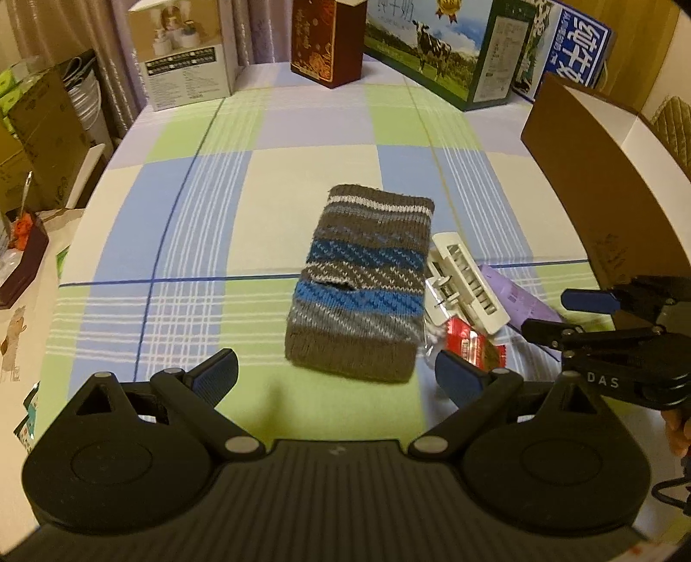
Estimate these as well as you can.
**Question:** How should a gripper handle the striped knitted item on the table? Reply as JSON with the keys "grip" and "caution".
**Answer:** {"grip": "pinch a fold of the fabric gently", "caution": "avoid snagging or stretching the yarn"}

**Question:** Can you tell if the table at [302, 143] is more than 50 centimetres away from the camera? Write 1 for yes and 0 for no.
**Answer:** 0

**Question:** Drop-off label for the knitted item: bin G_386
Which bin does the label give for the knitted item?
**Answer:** Bin G_386

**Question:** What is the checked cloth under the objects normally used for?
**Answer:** It is normally used to cover and protect a table.

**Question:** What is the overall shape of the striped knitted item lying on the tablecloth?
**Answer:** It is roughly rectangular.

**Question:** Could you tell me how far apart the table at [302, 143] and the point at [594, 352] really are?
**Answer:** 35.0 centimetres

